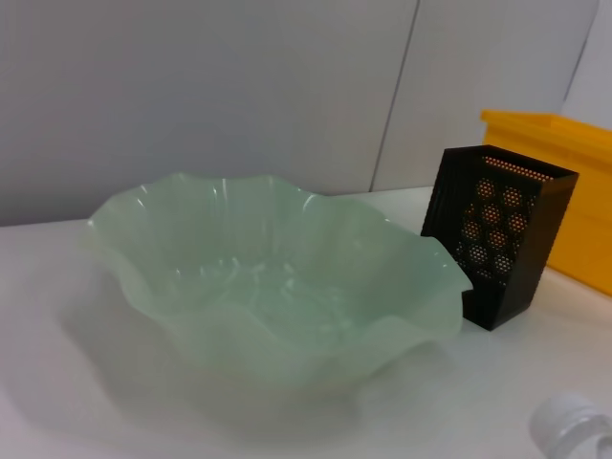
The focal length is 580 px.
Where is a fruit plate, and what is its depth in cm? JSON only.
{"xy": [278, 297], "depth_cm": 38.5}
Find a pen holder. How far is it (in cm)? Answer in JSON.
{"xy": [499, 234], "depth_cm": 38.9}
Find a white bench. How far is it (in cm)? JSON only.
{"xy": [38, 277], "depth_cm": 35.6}
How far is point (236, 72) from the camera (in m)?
0.48
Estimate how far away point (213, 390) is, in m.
0.29
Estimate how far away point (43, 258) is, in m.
0.38
